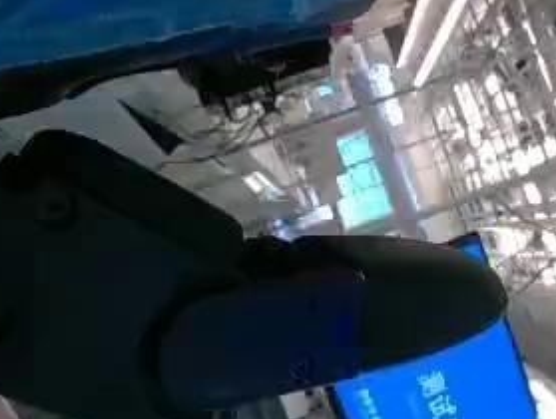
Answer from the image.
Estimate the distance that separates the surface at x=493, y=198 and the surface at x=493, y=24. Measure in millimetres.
1352 mm
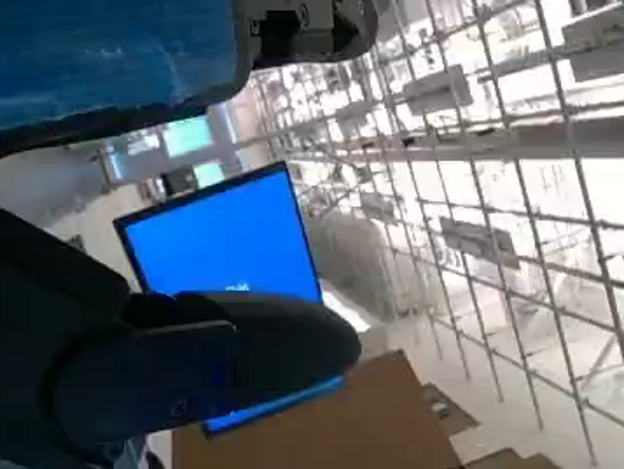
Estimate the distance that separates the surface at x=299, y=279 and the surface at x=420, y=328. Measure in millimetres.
4732 mm
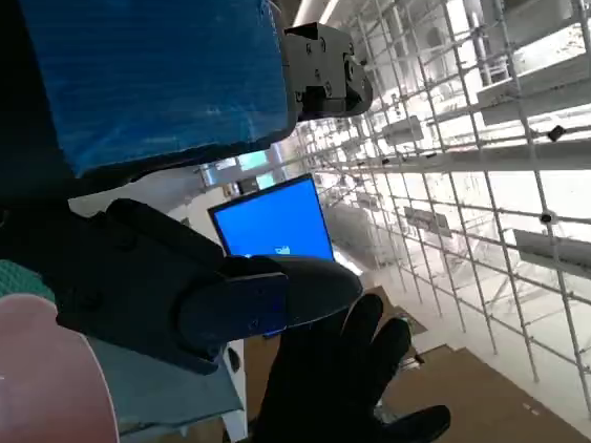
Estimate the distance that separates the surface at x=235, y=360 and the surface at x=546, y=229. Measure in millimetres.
2807 mm
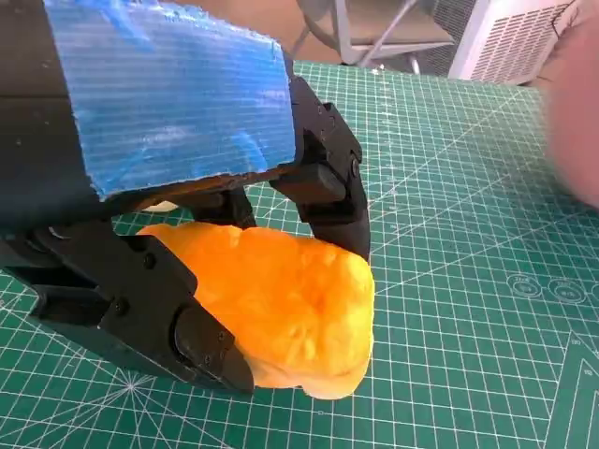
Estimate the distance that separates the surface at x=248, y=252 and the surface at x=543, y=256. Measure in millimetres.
213 mm
